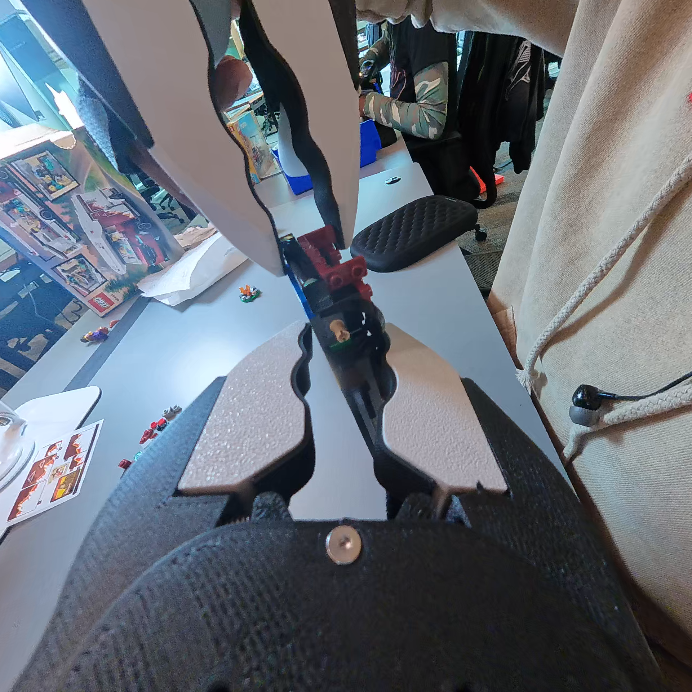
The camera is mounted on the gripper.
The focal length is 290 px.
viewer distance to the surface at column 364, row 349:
4.4 in
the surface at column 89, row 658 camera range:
1.5 in
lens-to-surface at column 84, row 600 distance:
1.8 in
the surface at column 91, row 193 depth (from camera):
20.7 in
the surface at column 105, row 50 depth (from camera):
3.0 in
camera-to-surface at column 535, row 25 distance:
8.7 in
